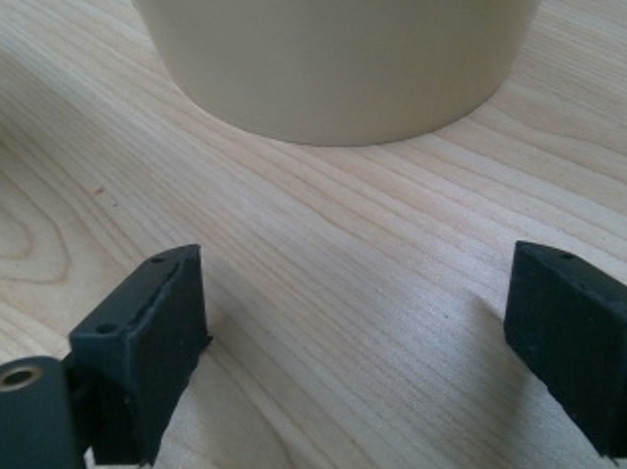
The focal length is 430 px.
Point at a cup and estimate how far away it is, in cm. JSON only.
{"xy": [315, 72], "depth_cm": 10.9}
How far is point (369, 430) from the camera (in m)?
0.092
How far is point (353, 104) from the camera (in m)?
0.118
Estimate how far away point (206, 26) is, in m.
0.109
